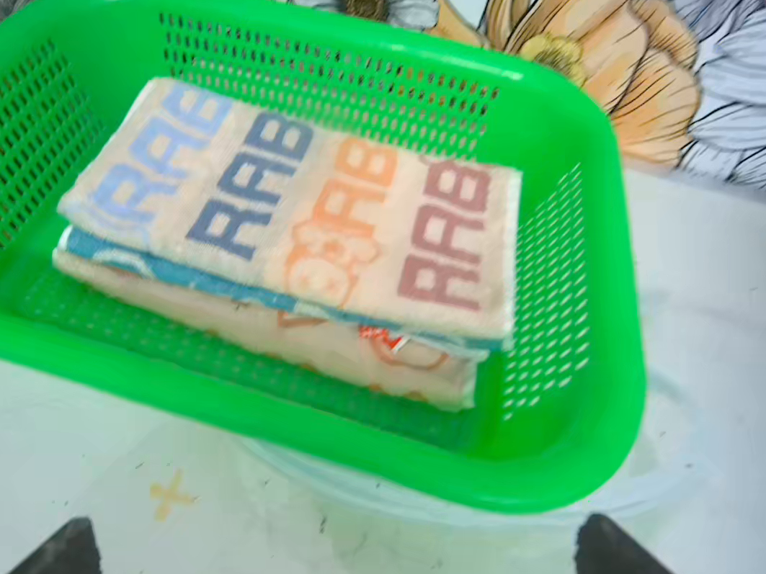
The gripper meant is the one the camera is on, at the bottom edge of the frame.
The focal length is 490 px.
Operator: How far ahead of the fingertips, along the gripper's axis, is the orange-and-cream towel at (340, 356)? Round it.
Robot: 16 centimeters
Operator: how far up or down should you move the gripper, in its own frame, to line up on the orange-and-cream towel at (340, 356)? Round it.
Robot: 7 centimeters down
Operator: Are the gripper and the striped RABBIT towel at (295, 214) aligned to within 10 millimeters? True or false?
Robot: False
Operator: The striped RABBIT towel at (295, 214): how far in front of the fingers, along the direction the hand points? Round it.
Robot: 21 centimeters
